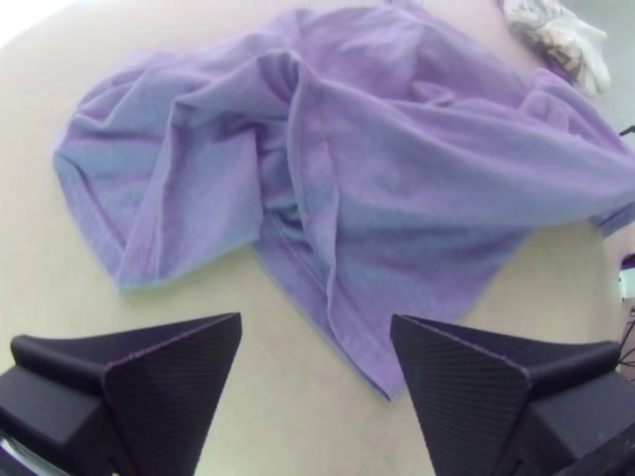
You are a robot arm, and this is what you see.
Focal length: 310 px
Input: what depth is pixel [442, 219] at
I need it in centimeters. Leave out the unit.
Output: 19.4
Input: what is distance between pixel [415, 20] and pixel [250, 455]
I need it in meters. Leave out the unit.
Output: 0.400
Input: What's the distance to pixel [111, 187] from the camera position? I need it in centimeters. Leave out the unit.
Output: 16.1
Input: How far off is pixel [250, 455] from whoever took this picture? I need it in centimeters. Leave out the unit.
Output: 15.0
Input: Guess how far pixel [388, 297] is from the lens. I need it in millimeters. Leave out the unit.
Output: 195
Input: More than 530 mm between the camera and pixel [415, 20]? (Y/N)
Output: N.
